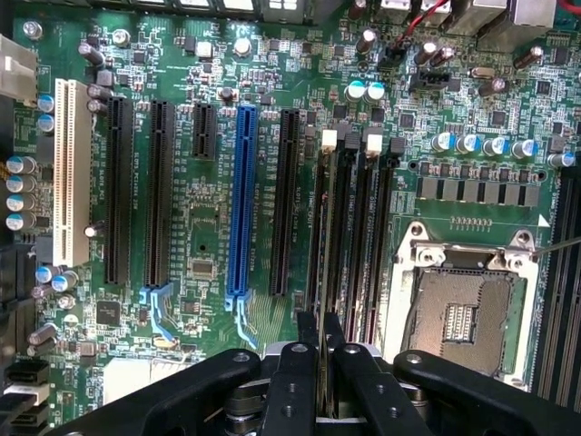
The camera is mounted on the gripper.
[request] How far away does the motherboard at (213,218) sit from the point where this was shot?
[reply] approx. 181 millimetres
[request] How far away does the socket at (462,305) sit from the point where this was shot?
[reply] approx. 185 millimetres
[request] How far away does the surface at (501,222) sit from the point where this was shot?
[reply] approx. 182 millimetres
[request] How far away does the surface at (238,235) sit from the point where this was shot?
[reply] approx. 174 millimetres
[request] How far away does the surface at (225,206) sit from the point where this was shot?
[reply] approx. 180 millimetres
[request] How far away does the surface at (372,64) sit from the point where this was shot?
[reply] approx. 175 millimetres
